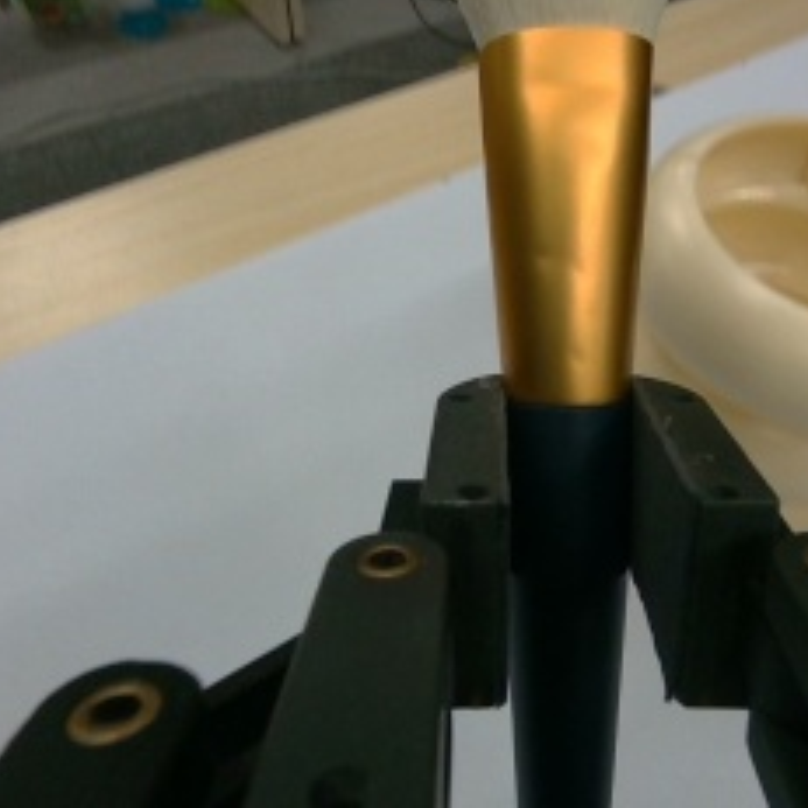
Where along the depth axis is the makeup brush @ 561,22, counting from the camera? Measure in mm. Approximately 84mm.
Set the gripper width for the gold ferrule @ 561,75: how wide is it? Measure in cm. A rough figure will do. Approximately 2cm.
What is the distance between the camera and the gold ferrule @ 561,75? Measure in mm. Approximately 84mm.
